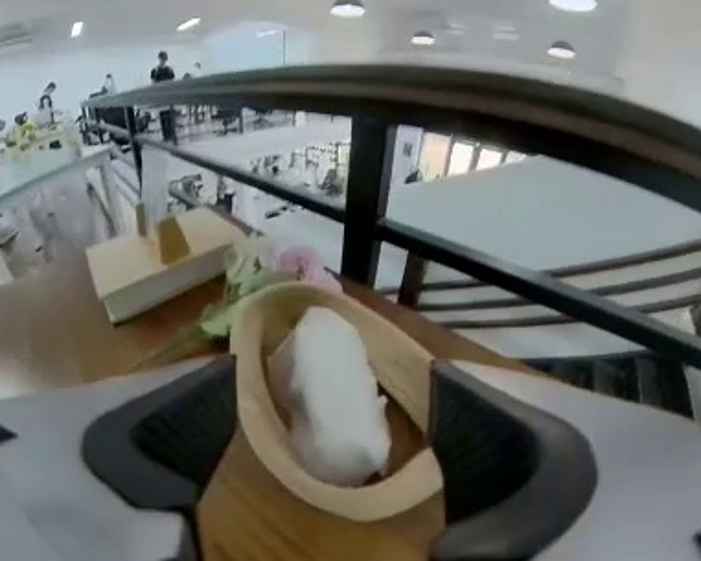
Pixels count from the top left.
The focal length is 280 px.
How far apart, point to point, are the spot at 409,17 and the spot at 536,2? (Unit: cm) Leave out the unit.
289.9
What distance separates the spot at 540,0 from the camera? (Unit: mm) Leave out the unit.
2768
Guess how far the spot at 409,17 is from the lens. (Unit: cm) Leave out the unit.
452.3
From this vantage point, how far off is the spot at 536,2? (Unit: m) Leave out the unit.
2.839
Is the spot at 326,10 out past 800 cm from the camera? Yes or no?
no
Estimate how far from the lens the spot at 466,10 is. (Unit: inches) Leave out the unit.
145.0
